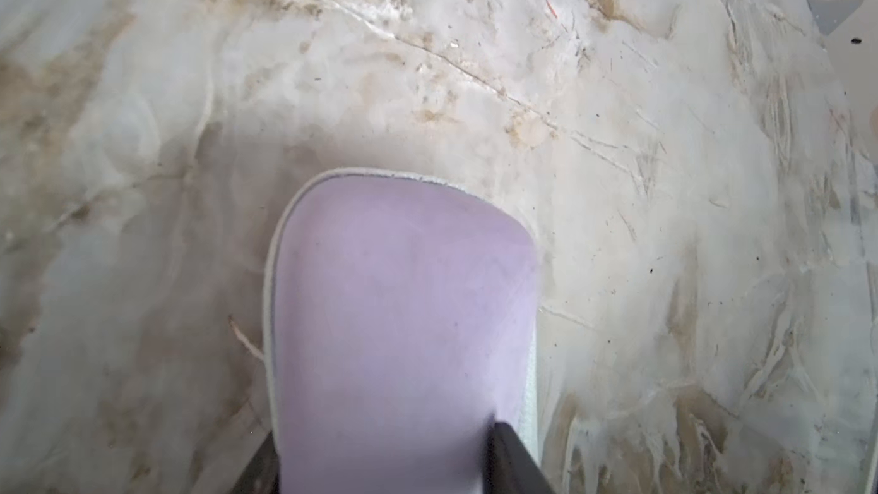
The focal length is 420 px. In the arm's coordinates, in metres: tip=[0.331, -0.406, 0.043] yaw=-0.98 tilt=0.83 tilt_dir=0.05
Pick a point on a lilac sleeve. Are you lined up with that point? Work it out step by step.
Lilac sleeve: pixel (403, 311)
Going straight down, the gripper lands at: (397, 445)
Gap right in the picture ≈ -0.008 m
Gap up in the picture ≈ 0.027 m
Picture right, in the arm's axes = (cos(yaw), sin(yaw)) = (cos(-0.98), sin(-0.98)) = (0.557, -0.830)
Picture up, in the arm's axes = (-sin(yaw), cos(yaw)) = (0.830, 0.557)
Move = gap right × picture right + gap up × picture up = -0.008 × (0.557, -0.830) + 0.027 × (0.830, 0.557) = (0.018, 0.022) m
New position = tip + move = (0.331, -0.406) + (0.018, 0.022) = (0.349, -0.384) m
Length of the move = √(0.018² + 0.022²) = 0.028 m
Lined up (within 0.02 m)? 0.028 ≥ 0.02, so no
